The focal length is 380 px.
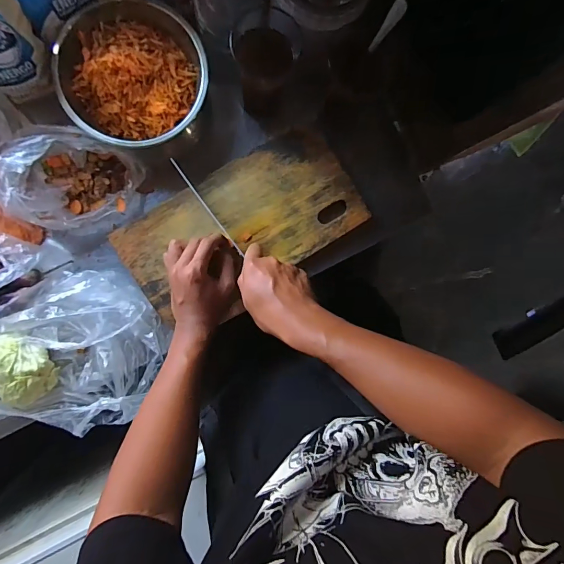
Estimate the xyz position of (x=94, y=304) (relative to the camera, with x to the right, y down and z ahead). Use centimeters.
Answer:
(-26.5, 3.1, 52.7)

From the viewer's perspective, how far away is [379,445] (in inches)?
15.26

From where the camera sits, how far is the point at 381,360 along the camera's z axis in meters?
0.380

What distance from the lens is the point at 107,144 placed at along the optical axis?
1.607 feet

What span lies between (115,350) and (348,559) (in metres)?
0.406

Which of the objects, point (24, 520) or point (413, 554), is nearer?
point (413, 554)

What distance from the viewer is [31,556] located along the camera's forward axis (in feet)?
1.663

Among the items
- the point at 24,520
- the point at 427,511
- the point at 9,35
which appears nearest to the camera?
the point at 427,511

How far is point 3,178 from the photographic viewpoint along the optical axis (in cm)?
45.5

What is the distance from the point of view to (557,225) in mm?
1443

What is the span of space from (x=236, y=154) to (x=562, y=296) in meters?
1.494

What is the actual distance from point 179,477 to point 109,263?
323 mm

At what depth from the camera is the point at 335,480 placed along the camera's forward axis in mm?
347

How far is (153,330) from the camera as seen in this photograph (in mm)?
555

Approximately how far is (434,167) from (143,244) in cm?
51.9

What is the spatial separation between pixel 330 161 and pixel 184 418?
40.4 cm

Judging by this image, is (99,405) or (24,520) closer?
(99,405)

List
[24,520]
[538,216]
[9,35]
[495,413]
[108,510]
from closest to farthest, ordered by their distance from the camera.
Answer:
1. [495,413]
2. [108,510]
3. [9,35]
4. [24,520]
5. [538,216]

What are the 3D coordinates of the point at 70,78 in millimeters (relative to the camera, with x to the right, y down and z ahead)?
(-282, -271, 498)

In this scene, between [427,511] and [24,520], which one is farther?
[24,520]

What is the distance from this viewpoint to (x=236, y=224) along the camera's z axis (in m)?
0.562

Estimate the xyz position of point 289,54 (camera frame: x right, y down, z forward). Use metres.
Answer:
(0.009, -0.284, 0.476)

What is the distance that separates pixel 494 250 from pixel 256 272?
1.315 meters
